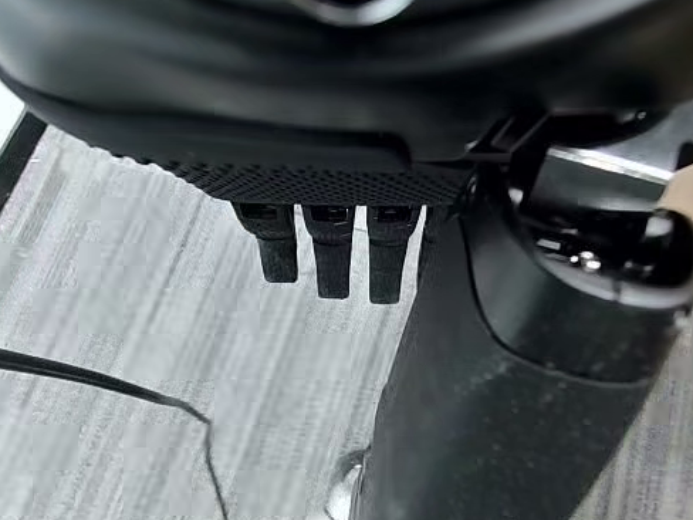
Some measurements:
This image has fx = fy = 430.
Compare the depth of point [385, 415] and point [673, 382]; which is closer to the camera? point [385, 415]
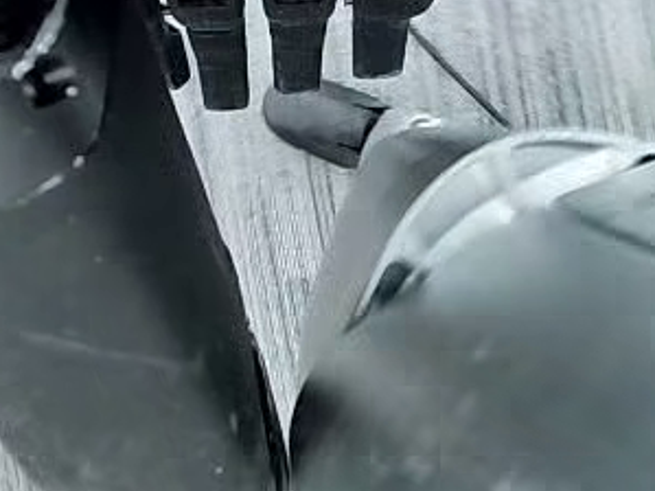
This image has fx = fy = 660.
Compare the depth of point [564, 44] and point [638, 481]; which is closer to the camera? point [638, 481]
